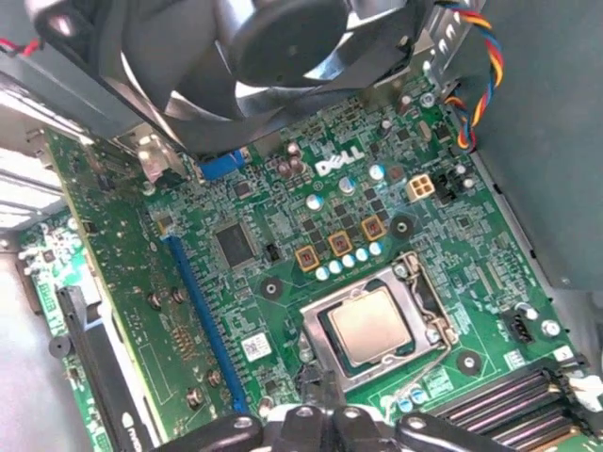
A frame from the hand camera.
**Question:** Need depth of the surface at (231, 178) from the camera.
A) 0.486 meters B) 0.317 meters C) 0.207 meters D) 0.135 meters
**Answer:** C

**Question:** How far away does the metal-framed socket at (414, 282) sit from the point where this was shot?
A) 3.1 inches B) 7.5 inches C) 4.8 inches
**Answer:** B

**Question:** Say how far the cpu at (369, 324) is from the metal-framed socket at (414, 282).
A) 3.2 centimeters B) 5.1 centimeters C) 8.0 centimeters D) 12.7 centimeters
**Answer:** A

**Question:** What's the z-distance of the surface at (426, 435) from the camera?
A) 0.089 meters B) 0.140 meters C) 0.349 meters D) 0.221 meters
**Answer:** A

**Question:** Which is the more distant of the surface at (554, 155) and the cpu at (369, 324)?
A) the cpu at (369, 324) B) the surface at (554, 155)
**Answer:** A

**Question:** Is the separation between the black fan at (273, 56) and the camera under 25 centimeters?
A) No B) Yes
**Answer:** B

